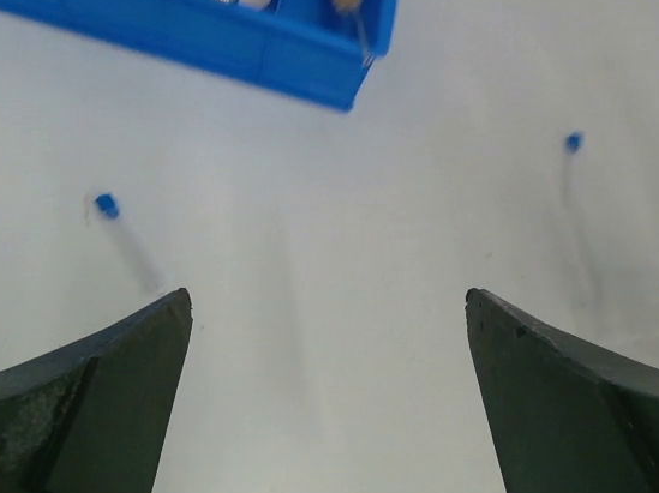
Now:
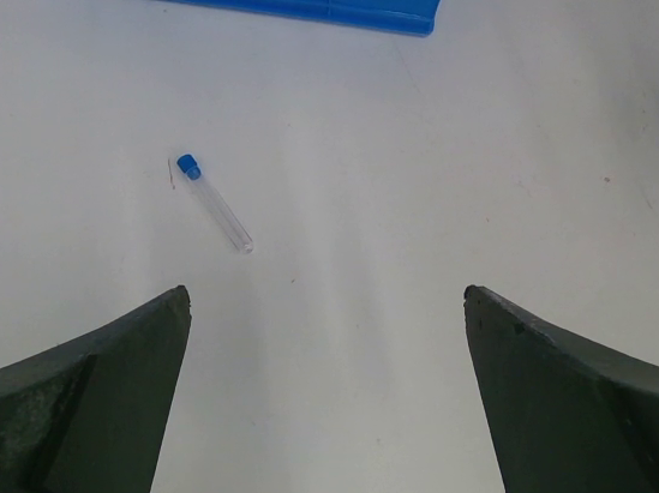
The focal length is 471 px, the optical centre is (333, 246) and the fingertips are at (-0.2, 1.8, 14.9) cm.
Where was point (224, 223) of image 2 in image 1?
[139, 264]
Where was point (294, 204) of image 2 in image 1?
[212, 251]
